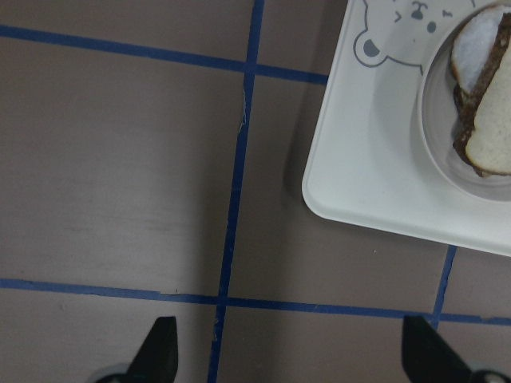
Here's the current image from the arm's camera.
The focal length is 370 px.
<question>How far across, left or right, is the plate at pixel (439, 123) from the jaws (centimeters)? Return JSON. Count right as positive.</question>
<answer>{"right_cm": 17}</answer>
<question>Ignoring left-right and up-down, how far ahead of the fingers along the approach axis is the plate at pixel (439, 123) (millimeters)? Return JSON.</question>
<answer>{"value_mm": 231}</answer>
